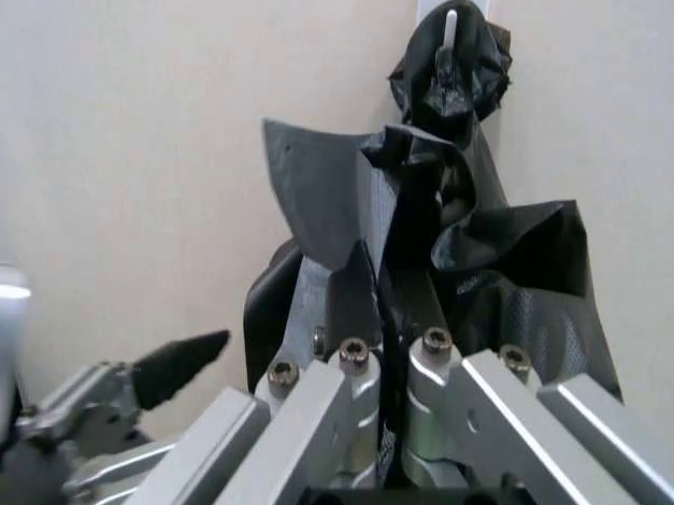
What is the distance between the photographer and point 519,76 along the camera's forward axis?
26.0 cm

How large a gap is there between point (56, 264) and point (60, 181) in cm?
9.8

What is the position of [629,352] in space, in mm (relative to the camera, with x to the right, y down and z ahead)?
(236, 61, 283)

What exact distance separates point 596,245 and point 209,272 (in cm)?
36.4

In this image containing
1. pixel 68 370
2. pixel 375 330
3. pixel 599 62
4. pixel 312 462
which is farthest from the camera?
pixel 68 370

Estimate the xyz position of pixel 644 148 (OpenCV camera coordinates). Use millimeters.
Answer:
(217, -55, 248)

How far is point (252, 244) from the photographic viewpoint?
0.364 m

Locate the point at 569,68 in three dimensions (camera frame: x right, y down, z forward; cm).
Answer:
(16.5, -9.8, 24.9)

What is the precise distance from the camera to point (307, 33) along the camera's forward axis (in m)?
0.296

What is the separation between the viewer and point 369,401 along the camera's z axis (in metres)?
0.086

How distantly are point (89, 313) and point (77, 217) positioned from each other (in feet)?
0.340

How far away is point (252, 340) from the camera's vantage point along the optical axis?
0.268 m

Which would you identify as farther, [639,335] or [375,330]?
[639,335]

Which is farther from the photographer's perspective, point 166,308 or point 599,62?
point 166,308

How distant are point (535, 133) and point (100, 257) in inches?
19.16

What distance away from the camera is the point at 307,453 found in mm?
65

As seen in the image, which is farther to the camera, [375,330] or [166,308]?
[166,308]

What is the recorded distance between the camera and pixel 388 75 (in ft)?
0.885

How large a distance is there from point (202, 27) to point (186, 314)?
0.780 ft

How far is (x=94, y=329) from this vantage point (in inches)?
18.76

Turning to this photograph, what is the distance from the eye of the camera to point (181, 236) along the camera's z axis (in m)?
0.390

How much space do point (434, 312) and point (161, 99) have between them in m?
0.349

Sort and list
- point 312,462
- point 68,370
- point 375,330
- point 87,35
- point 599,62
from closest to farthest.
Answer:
point 312,462 → point 375,330 → point 599,62 → point 87,35 → point 68,370
